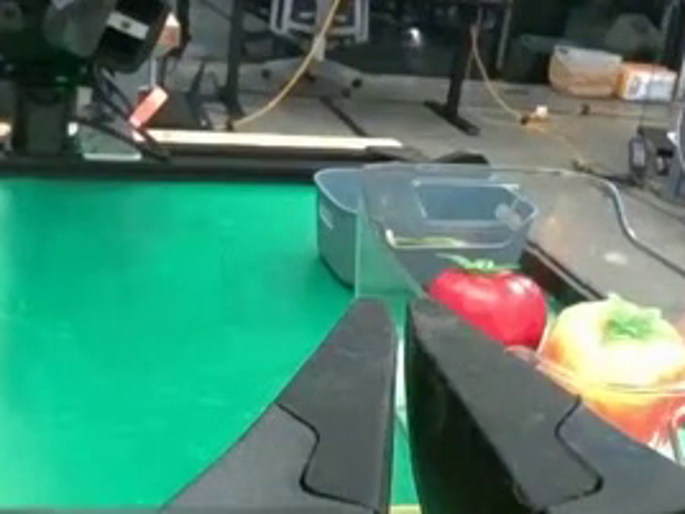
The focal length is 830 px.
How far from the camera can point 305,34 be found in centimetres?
396.2

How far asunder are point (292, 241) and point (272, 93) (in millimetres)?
3454

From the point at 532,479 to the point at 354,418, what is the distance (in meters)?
0.016

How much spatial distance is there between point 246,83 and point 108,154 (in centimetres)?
334.3

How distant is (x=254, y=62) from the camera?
3.982 meters

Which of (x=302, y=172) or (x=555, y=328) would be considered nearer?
(x=555, y=328)

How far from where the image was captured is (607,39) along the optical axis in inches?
200.44

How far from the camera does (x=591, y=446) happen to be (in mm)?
69

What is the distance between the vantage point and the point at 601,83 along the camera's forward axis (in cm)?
508.7

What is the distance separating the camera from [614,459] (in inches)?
2.63

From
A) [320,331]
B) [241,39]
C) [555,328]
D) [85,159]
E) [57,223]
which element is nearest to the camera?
[555,328]

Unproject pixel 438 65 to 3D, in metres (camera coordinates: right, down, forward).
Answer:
(0.533, -1.073, 4.585)

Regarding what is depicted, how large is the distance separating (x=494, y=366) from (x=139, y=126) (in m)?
0.715

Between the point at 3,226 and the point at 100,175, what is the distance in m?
0.129

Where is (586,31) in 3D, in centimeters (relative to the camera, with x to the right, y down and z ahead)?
(150.7, -139.4, 506.4)

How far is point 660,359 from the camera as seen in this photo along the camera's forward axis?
0.409 metres

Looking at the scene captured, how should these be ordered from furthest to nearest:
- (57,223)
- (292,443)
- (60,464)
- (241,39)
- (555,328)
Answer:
(241,39), (57,223), (555,328), (60,464), (292,443)

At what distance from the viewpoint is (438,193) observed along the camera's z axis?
2.076 feet

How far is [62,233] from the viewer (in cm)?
60.9

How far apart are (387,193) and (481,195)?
7.6 cm

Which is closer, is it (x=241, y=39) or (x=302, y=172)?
(x=302, y=172)

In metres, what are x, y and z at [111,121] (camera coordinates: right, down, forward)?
(-0.213, -0.125, 0.755)

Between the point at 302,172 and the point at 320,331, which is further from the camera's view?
the point at 302,172
